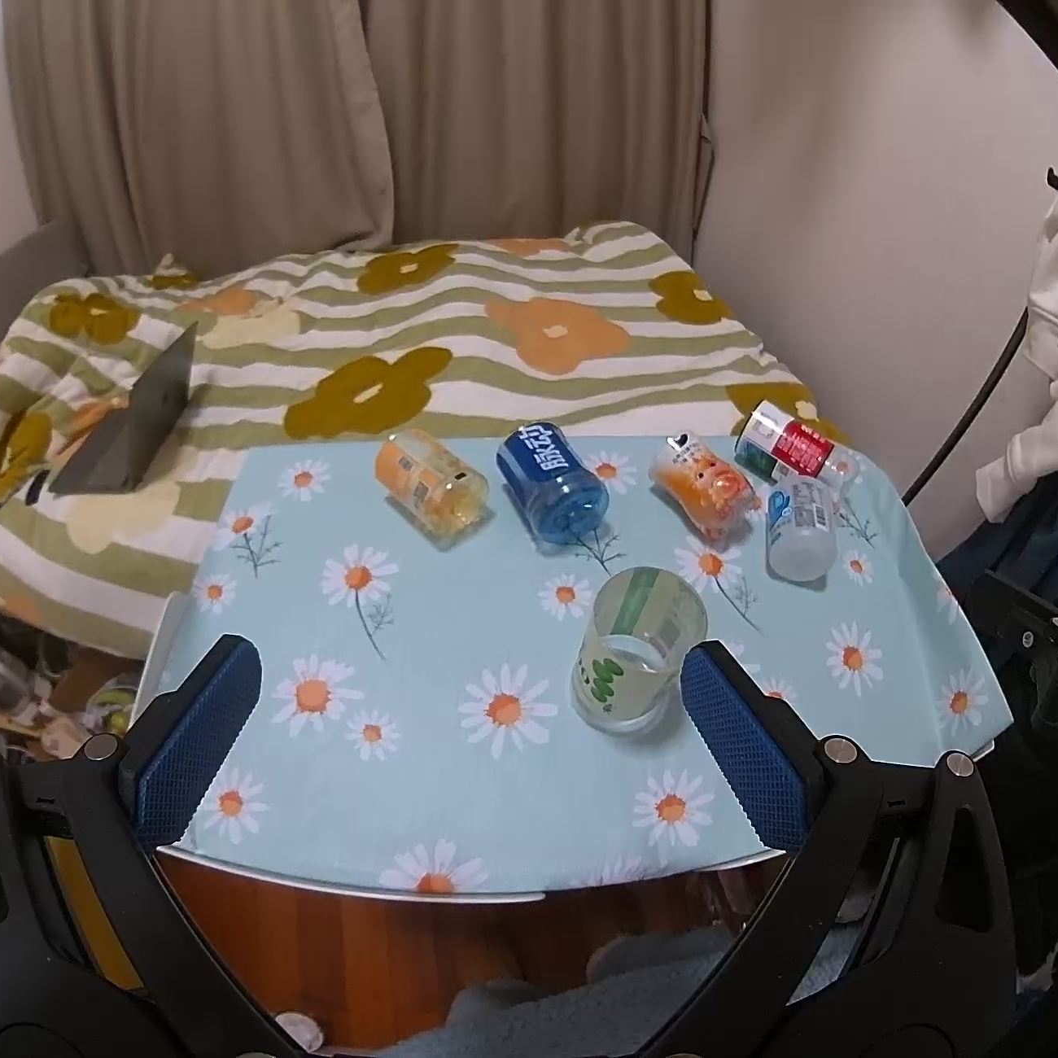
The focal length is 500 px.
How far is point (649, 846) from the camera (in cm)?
23.8
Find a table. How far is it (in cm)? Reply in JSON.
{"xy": [885, 522], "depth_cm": 38.7}
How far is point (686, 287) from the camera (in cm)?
107.2
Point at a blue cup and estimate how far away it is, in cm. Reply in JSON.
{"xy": [553, 483], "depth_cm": 37.0}
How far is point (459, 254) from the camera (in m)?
1.174
